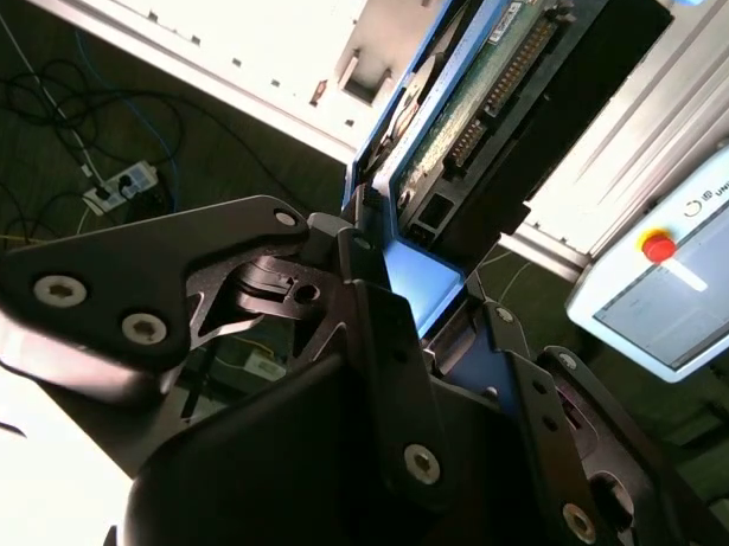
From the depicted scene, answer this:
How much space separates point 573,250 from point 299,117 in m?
0.341

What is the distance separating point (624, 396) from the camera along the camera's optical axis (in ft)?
6.033

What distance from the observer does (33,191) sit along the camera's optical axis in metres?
1.382

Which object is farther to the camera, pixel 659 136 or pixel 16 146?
pixel 16 146

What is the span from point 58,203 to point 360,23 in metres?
1.350

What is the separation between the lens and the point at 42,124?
1.282 metres

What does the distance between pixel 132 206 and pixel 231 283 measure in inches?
57.85

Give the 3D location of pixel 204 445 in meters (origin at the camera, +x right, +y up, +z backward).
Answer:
(-0.021, -0.022, -0.061)

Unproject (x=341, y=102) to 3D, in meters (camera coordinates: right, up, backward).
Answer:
(-0.022, 0.166, -0.453)

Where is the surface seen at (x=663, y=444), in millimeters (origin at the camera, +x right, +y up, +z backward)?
(1277, -735, -1981)

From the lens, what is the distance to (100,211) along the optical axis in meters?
1.412

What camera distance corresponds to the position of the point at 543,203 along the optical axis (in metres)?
0.508

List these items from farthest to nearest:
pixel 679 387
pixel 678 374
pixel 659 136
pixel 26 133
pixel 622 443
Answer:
1. pixel 679 387
2. pixel 26 133
3. pixel 678 374
4. pixel 659 136
5. pixel 622 443

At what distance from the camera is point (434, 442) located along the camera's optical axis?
7.1 centimetres

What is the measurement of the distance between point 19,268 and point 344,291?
0.056 m

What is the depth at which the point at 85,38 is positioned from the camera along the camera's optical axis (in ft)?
3.853

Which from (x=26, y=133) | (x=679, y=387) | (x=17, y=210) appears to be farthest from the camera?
(x=679, y=387)

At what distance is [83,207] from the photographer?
1410 mm

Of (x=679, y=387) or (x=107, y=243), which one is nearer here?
(x=107, y=243)

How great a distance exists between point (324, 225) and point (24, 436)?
0.255ft

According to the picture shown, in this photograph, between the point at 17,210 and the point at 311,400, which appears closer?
the point at 311,400

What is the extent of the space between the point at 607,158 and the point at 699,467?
7.169 feet

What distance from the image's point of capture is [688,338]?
0.570 metres
